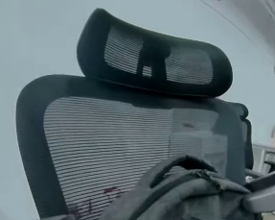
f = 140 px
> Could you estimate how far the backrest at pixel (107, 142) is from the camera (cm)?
about 22.2cm
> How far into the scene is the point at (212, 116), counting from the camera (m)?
about 0.351m
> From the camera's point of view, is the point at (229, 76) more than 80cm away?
no
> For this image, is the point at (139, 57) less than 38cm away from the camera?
yes
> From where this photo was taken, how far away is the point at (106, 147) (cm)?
about 21.9cm
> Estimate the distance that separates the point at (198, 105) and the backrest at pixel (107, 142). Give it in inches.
about 9.4in
